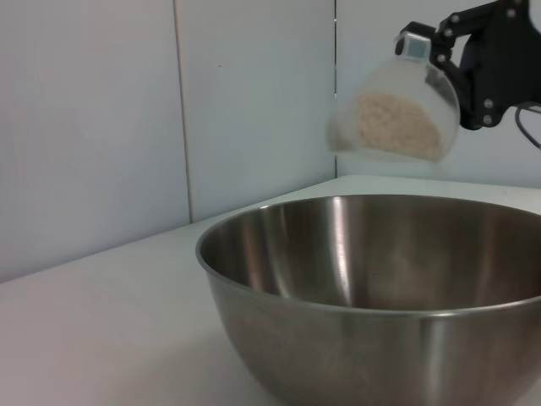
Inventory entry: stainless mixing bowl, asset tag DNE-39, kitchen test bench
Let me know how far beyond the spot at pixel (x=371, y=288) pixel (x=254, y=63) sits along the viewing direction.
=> 365 millimetres.
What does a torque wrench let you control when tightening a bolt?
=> How tightly it's turned
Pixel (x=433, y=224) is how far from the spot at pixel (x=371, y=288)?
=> 66 millimetres.
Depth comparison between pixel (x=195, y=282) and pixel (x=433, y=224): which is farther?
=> Pixel (x=195, y=282).
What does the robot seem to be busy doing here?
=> Pouring something into a bowl
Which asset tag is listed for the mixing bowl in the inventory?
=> The mixing bowl's asset tag is DNE-39.
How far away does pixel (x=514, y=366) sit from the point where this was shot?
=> 226 millimetres.
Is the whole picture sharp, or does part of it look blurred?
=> The upper right is blurred
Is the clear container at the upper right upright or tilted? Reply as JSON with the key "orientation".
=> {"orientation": "tilted"}
